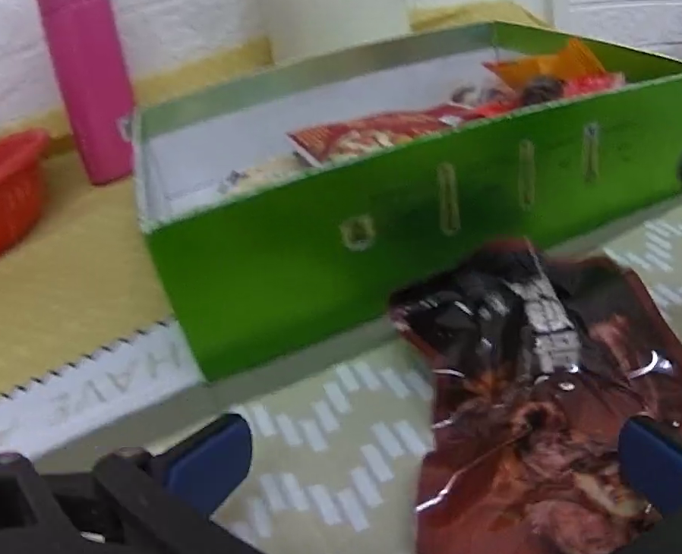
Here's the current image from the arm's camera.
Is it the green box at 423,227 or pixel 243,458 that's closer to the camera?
pixel 243,458
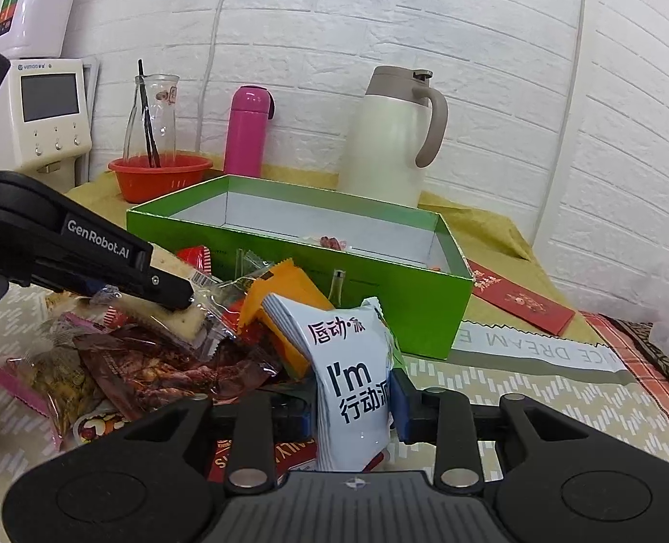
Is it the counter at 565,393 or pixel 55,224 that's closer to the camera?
pixel 55,224
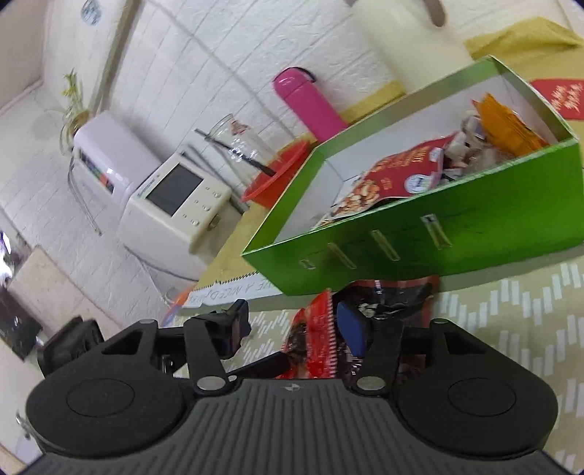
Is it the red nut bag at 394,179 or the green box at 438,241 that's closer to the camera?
the green box
